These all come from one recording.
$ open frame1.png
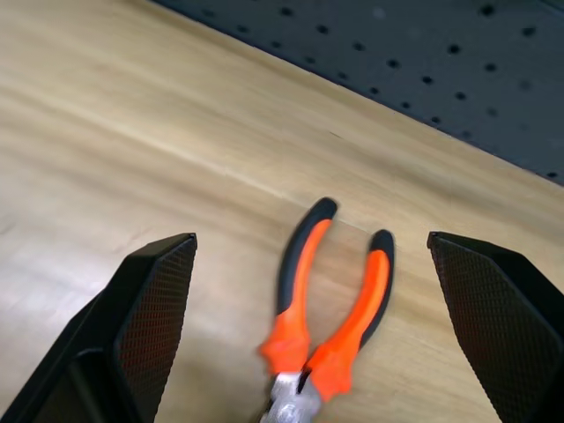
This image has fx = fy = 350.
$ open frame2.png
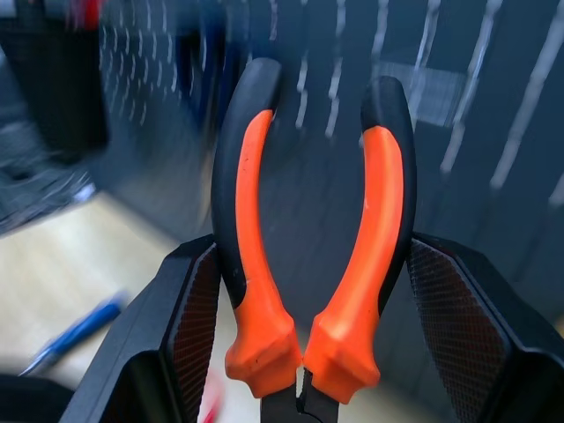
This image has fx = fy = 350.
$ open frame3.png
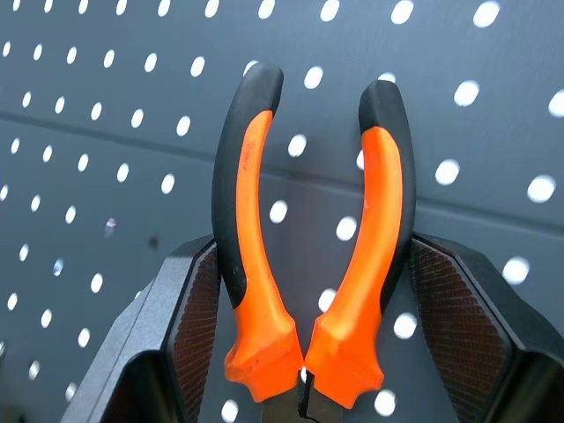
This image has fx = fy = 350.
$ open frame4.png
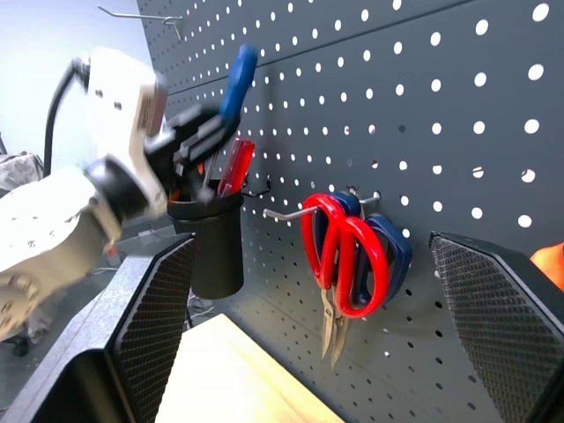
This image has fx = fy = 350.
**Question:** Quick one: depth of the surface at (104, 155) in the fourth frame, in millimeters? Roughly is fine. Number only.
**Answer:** 228

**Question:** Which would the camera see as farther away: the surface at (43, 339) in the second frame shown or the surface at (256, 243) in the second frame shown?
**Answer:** surface at (43, 339) in the second frame shown

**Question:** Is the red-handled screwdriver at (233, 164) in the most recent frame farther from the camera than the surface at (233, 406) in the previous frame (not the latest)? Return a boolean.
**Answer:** true

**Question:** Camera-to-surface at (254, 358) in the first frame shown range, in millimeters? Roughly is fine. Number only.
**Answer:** 160

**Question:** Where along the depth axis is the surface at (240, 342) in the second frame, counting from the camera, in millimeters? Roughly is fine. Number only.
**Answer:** 85

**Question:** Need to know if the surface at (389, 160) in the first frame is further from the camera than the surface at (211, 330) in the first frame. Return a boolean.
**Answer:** true

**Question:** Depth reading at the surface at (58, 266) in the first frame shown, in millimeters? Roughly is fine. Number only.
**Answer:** 154

